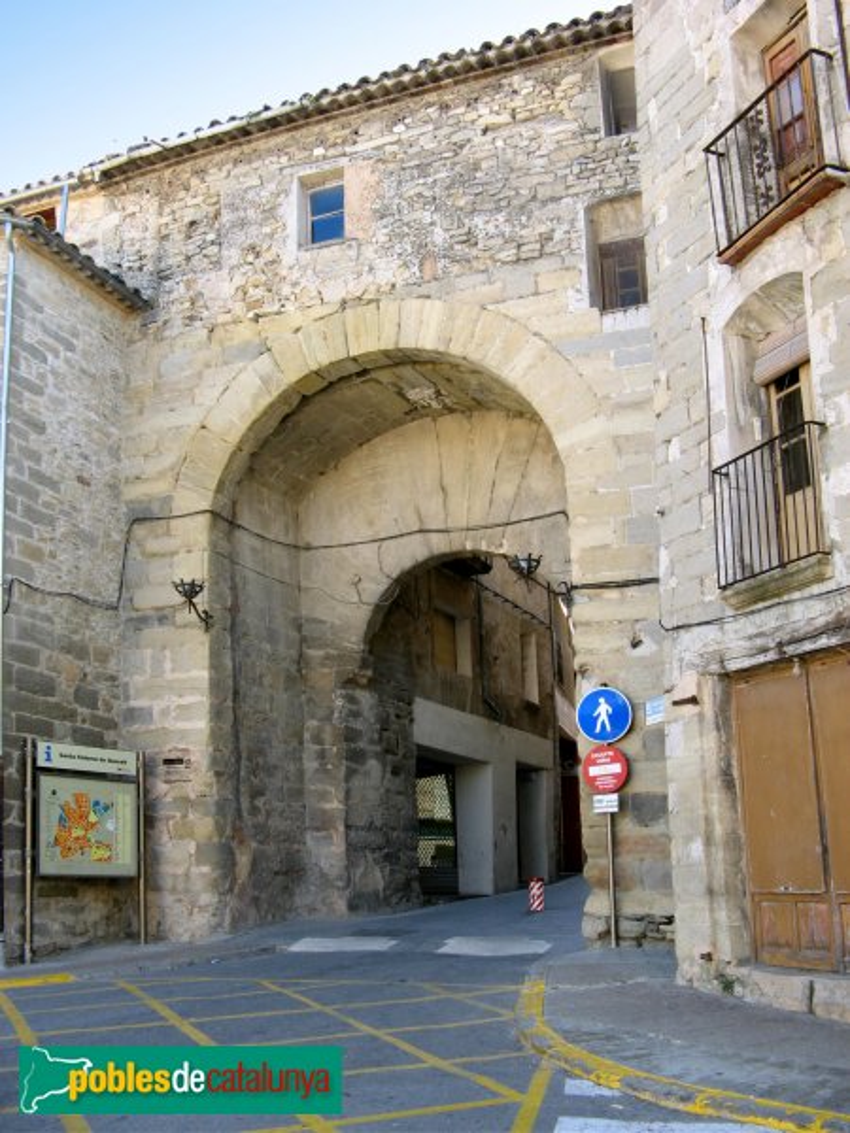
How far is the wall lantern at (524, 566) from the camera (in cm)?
1297.7
